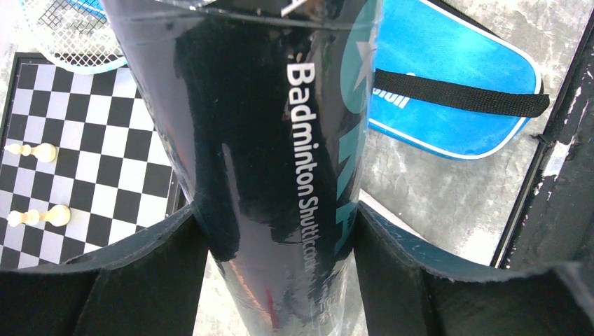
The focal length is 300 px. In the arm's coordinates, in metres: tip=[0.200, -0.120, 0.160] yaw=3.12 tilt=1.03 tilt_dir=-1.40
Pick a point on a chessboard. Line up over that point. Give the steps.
Chessboard: pixel (79, 112)
Going straight down, the gripper lands at: (283, 205)
Offset right in the picture ≈ -0.323 m
Offset up in the picture ≈ 0.113 m
Picture right, in the arm's axes = (cos(yaw), sin(yaw)) = (cos(3.12), sin(3.12)) = (-1.000, 0.022)
Picture up, in the arm's axes = (-sin(yaw), cos(yaw)) = (-0.022, -1.000)
Move = offset right × picture right + offset up × picture up = -0.323 × (-1.000, 0.022) + 0.113 × (-0.022, -1.000) = (0.321, -0.120) m
Goal = tip + move = (0.200, -0.120) + (0.321, -0.120) = (0.521, -0.240) m
Distance to move = √(0.321² + (-0.120)²) = 0.343 m
Lined up already (within 0.02 m)? 0.343 ≥ 0.02, so no
